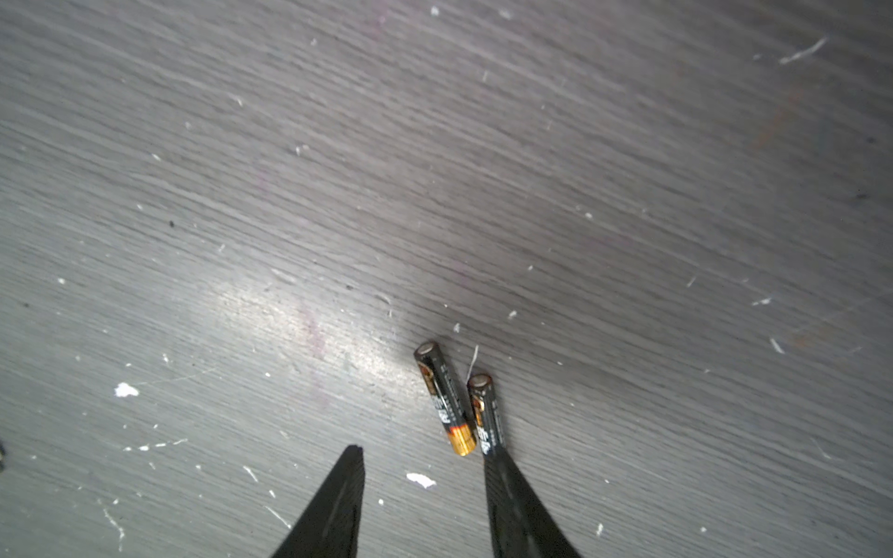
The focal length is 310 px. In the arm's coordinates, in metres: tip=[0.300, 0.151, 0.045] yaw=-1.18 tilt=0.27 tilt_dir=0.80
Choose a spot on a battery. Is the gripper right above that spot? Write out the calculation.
Battery: pixel (429, 357)
Going straight down, the gripper lands at: (430, 408)
Offset right in the image ≈ -0.001 m
Offset up in the image ≈ 0.020 m
Image right, in the arm's axes = (cos(yaw), sin(yaw)) = (cos(-1.18), sin(-1.18)) = (0.381, -0.925)
Image up, in the arm's axes = (-sin(yaw), cos(yaw)) = (0.925, 0.381)
Move = offset right * image right + offset up * image up = -0.001 * (0.381, -0.925) + 0.020 * (0.925, 0.381) = (0.018, 0.009) m
New position = tip + move = (0.300, 0.151) + (0.018, 0.009) = (0.318, 0.160) m
Length of the move = sqrt(0.018^2 + 0.009^2) = 0.02012 m
Lined up (within 0.02 m)? 0.02012 >= 0.02, so no
